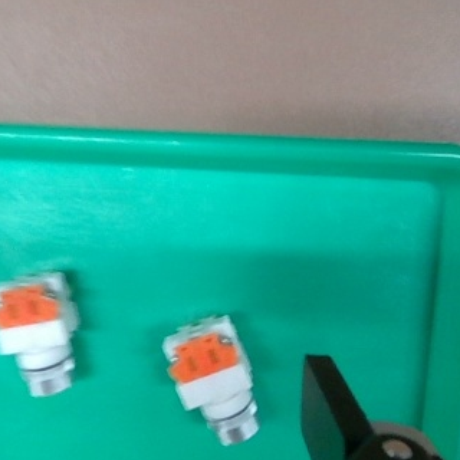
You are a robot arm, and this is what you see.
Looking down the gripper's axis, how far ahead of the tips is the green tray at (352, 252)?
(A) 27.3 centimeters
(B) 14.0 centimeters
(B) 14.0 centimeters

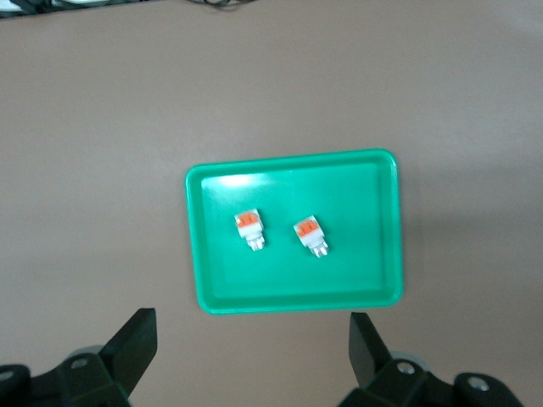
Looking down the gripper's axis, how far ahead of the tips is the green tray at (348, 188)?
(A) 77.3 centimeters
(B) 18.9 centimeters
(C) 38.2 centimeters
(C) 38.2 centimeters

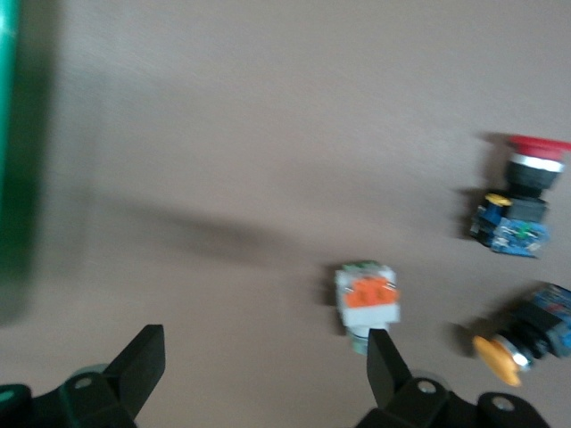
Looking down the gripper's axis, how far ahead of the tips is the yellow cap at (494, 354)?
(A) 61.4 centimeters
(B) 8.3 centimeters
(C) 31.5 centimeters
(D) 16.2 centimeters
(B) 8.3 centimeters

